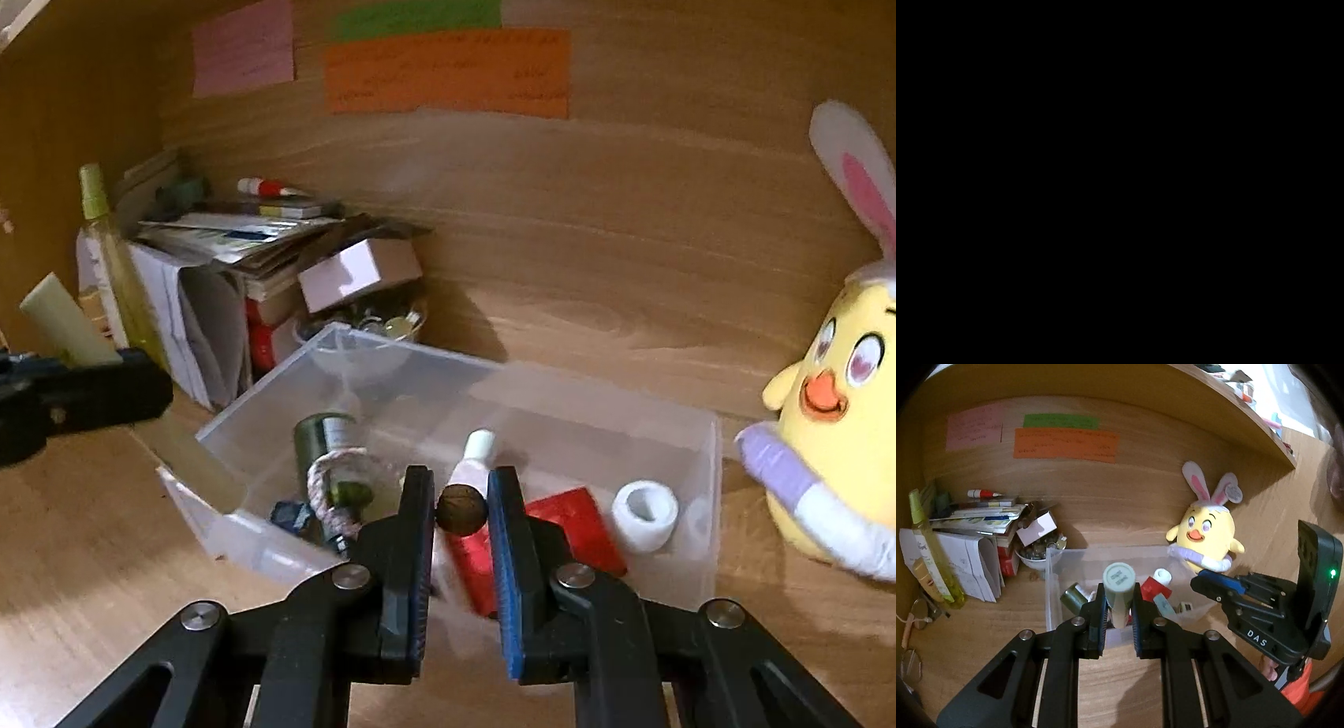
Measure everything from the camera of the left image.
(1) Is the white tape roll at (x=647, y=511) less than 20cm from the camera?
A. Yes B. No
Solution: B
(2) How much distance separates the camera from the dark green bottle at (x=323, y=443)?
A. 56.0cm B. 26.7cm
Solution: B
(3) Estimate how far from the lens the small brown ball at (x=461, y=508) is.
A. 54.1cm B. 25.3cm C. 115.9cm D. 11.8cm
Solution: D
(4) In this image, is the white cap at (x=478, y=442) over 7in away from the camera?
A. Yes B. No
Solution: A
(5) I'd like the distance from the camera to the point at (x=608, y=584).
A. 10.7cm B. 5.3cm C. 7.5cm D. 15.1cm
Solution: C
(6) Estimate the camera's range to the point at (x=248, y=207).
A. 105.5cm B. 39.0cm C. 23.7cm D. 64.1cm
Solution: B
